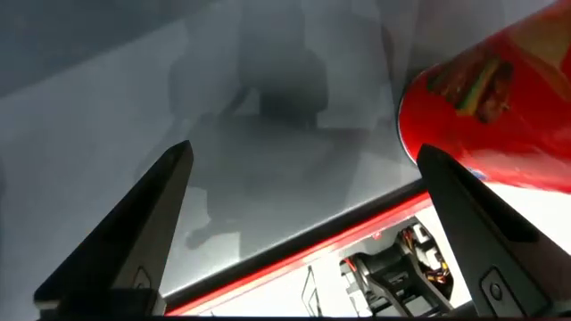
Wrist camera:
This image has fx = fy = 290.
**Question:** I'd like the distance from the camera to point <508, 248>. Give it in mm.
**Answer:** The camera is 76 mm from point <508, 248>.

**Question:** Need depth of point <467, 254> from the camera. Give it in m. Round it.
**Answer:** Close to 0.09 m.

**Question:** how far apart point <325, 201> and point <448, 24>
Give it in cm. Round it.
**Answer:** Somewhere around 12 cm.

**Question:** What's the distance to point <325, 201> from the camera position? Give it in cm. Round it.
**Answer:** About 16 cm from the camera.

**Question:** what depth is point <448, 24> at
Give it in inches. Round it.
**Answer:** It's about 6 in away.

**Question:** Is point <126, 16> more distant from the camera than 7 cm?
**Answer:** yes

